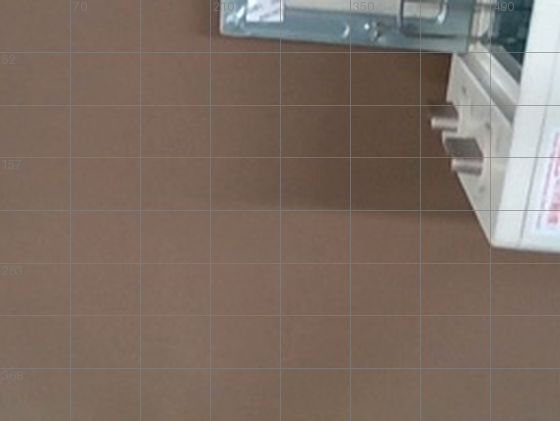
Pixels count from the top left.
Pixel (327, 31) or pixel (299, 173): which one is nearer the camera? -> Pixel (327, 31) sits closer.
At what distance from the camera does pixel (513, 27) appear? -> 21.2 inches.
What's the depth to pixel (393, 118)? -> Pixel (393, 118) sits about 24.1 inches away.
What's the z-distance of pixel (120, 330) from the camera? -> Somewhere near 27.0 inches.
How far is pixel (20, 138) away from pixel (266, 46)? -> 7.8 inches or so.
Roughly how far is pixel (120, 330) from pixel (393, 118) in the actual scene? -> I get 10.9 inches.
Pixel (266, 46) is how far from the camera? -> About 23.2 inches from the camera.
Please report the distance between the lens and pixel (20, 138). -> Roughly 24.3 inches from the viewpoint.
